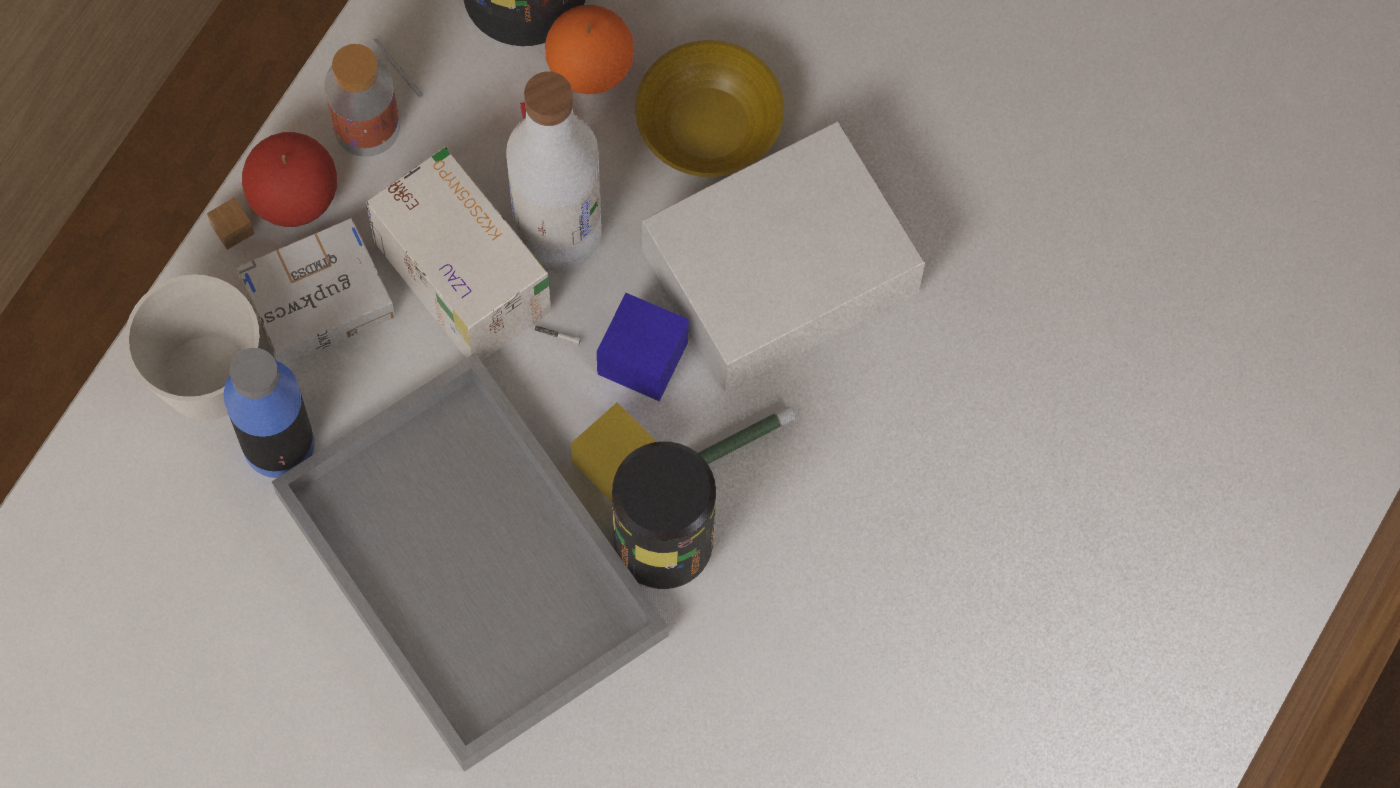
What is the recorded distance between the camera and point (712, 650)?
86.71 inches

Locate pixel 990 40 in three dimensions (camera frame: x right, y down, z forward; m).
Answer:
(0.205, -0.249, 2.350)

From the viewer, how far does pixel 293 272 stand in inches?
88.76

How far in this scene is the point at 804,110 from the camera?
2.33 m

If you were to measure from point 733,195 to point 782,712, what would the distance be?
13.77 inches

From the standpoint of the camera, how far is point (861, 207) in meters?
2.25

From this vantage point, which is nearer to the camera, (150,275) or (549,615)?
(549,615)

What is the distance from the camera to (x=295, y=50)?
300.3 centimetres

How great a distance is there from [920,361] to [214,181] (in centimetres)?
91.8

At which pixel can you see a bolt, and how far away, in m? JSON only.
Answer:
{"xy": [559, 335], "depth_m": 2.268}

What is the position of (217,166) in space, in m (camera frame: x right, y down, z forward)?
(-0.430, -0.203, 2.966)

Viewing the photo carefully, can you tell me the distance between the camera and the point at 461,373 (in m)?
2.23

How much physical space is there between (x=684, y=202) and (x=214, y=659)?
437 millimetres

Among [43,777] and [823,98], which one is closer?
[43,777]

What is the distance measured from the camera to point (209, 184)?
9.711 feet

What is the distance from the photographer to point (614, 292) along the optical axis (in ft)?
7.49

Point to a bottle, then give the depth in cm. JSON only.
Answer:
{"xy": [267, 413], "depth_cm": 212.8}

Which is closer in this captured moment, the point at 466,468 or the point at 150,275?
the point at 466,468

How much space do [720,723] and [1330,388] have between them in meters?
0.48
